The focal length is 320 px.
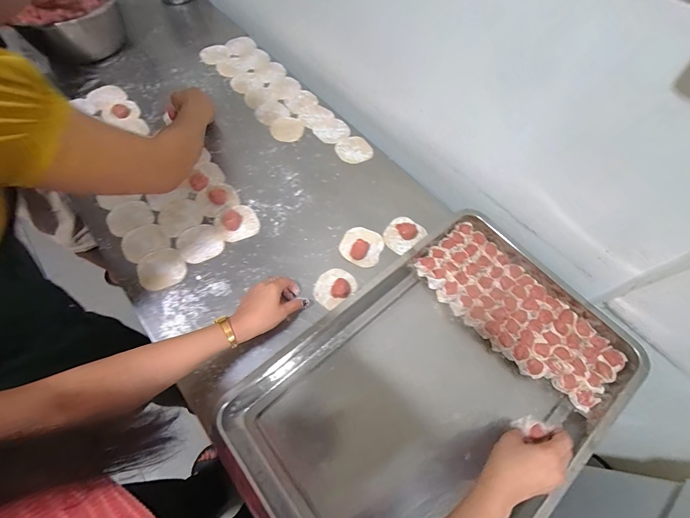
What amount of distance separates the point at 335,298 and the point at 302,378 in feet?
0.483

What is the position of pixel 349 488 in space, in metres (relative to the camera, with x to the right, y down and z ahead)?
(0.006, 0.326, 0.449)

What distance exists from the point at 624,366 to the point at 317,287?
0.519 metres

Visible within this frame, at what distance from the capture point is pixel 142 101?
31.85 inches

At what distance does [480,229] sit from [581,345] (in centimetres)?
25.6

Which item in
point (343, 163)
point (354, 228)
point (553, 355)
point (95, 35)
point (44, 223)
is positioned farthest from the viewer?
point (44, 223)

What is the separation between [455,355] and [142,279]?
575 mm

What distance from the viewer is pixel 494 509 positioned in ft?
1.176

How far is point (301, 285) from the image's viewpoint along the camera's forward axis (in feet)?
1.915

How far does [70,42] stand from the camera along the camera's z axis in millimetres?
769

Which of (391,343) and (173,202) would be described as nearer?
(391,343)

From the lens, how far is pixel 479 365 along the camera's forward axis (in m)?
0.536

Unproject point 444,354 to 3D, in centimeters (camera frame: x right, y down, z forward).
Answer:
(17.2, 16.4, 54.3)

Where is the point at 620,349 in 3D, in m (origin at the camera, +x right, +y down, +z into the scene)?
(0.454, 0.149, 0.520)

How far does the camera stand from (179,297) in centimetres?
56.5

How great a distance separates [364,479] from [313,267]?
34.7 centimetres

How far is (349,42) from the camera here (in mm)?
1082

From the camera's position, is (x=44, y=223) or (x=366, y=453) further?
(x=44, y=223)

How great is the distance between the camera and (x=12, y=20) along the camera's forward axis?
73.9 cm

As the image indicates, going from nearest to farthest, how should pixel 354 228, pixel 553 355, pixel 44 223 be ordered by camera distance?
pixel 553 355
pixel 354 228
pixel 44 223

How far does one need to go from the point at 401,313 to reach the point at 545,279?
273 mm

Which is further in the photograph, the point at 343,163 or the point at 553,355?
the point at 343,163

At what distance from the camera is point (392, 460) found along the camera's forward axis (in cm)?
47.2
